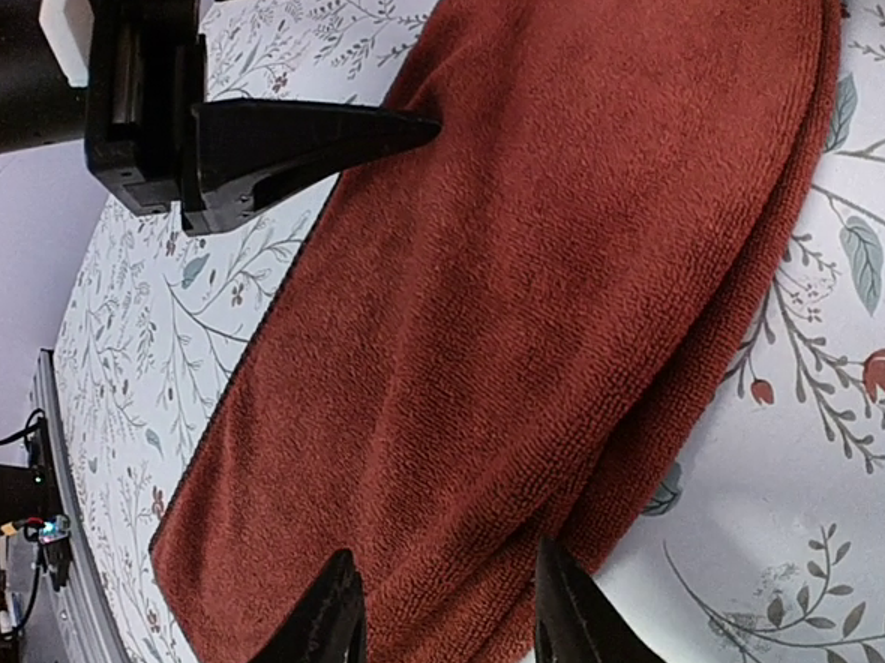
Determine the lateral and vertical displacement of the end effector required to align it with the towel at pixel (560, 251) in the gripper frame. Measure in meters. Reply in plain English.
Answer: The alignment correction needed for the towel at pixel (560, 251) in the end effector's frame is 0.028 meters to the right and 0.047 meters up.
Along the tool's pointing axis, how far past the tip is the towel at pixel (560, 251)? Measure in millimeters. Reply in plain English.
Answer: The approach depth from the fingertips to the towel at pixel (560, 251) is about 54 millimeters.
